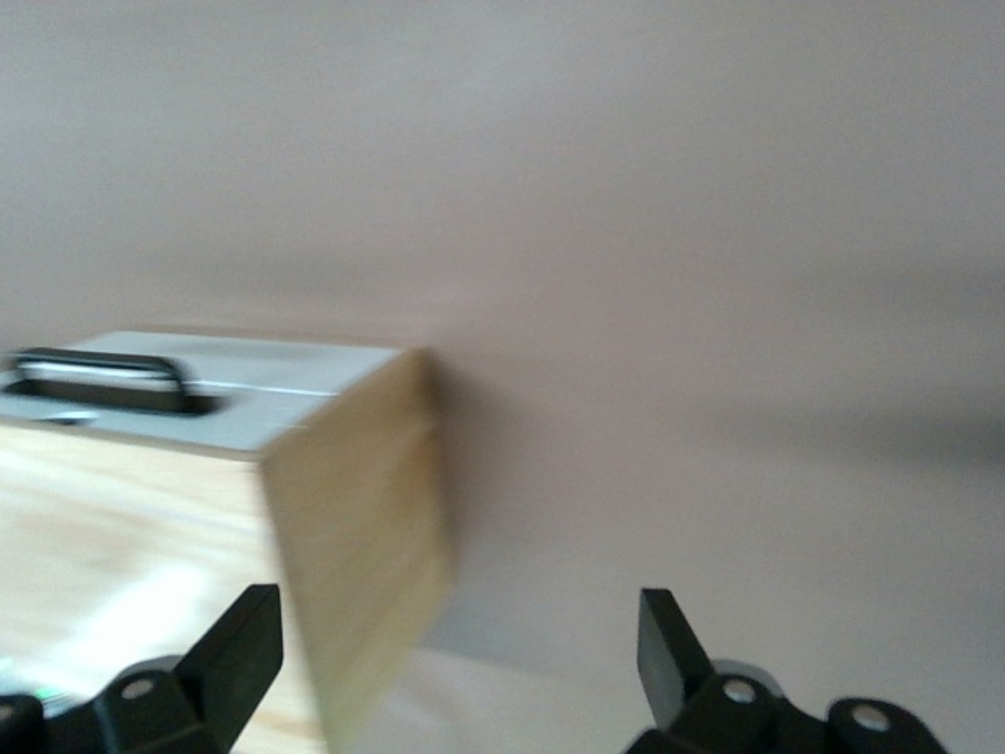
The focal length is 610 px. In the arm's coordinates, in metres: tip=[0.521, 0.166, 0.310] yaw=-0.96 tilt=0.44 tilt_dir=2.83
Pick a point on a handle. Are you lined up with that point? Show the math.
Handle: at (102, 377)
Going straight down, the gripper lands at: (638, 312)
Error right in the picture ≈ -0.343 m
Error up in the picture ≈ -0.033 m
Picture right, in the arm's axes = (cos(yaw), sin(yaw)) = (cos(-0.96), sin(-0.96)) = (0.574, -0.819)
Picture up, in the arm's axes = (-sin(yaw), cos(yaw)) = (0.819, 0.574)
Move = error right × picture right + error up × picture up = -0.343 × (0.574, -0.819) + (-0.033) × (0.819, 0.574) = (-0.224, 0.262) m
Goal = tip + move = (0.521, 0.166) + (-0.224, 0.262) = (0.297, 0.428) m
Distance to move = √((-0.224)² + 0.262²) = 0.345 m
Lined up (within 0.02 m)? 0.345 ≥ 0.02, so no
